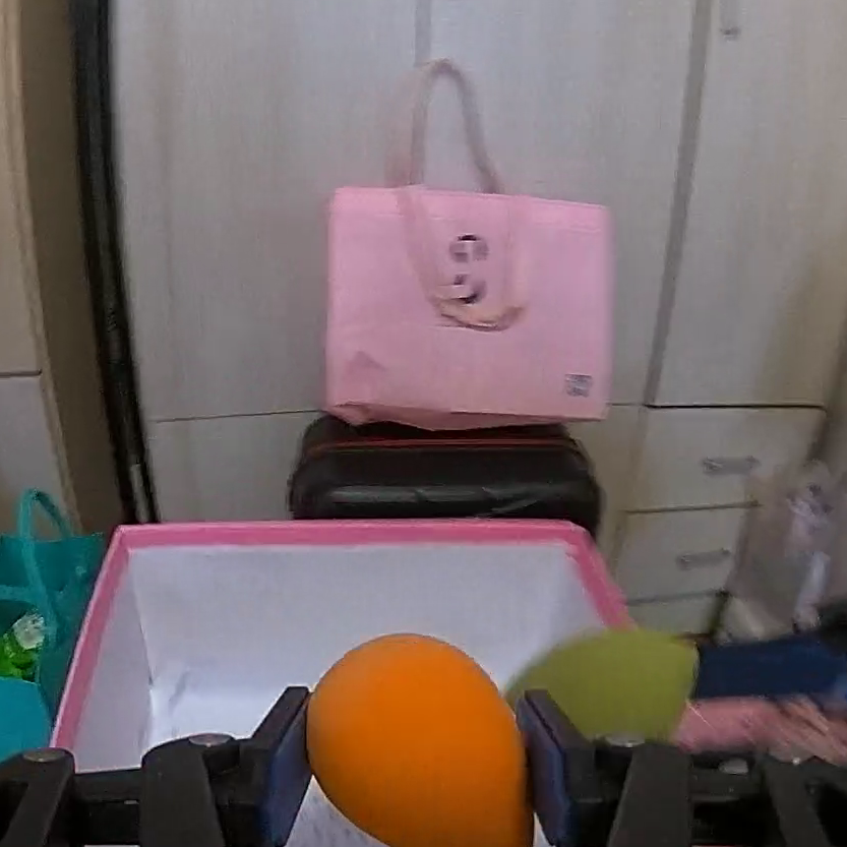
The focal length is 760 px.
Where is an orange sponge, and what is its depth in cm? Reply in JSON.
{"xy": [414, 738], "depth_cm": 12.5}
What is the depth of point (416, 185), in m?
0.82
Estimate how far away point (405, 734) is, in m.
0.13
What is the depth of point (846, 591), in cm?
106.8
